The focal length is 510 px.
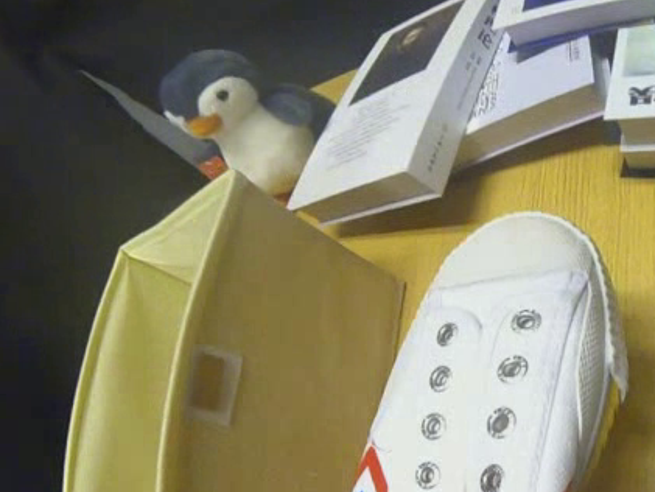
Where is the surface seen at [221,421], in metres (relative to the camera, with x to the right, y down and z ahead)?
(-0.061, 0.098, 0.251)

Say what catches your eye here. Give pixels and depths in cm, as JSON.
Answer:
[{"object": "penguin plush", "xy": [240, 122], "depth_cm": 51.4}, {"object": "beige fabric storage box", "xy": [227, 410], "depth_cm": 25.6}, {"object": "white canvas shoe", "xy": [486, 394], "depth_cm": 13.4}]

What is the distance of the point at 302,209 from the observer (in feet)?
1.47

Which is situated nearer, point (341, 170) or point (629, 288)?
point (629, 288)

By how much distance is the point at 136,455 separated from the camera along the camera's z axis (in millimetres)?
379

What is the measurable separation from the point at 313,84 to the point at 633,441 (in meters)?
0.86

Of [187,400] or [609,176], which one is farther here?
[609,176]

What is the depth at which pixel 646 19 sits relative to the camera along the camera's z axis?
0.954 feet

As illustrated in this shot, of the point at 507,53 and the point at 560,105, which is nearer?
the point at 560,105

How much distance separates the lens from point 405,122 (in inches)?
14.71

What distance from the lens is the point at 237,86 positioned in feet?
1.59

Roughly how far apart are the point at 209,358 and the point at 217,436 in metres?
0.04

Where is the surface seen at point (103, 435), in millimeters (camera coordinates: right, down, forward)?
(-198, 152, 366)

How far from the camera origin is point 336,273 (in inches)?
13.80

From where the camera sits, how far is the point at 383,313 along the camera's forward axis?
1.234 ft

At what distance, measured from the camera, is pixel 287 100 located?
516 millimetres

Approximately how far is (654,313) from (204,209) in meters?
0.29

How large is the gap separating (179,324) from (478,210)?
289mm
